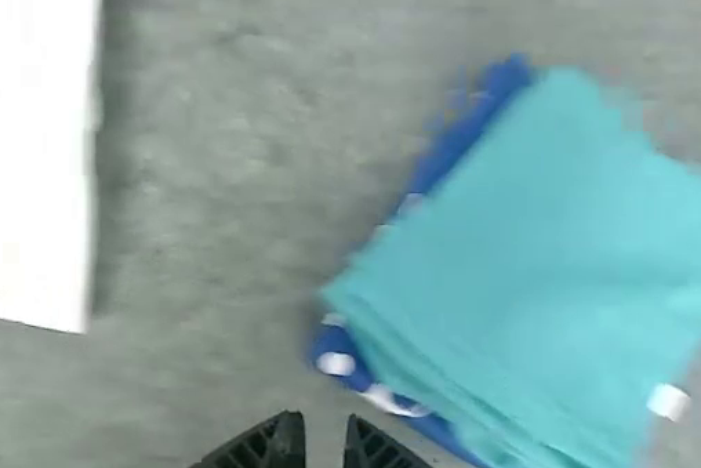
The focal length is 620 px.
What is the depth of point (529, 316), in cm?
26.4
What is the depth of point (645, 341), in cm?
27.2
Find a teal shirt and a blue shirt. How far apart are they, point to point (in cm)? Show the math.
Teal shirt: pixel (555, 275), depth: about 26.8 cm
Blue shirt: pixel (479, 101), depth: about 28.5 cm
Gap in the image plane: about 8.5 cm
Depth gap = 28.5 - 26.8 = 1.7 cm
Straight-line distance = sqrt(gap in the image plane^2 + depth gap^2) = sqrt(8.5^2 + 1.7^2) = 8.7 cm
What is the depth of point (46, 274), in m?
0.257
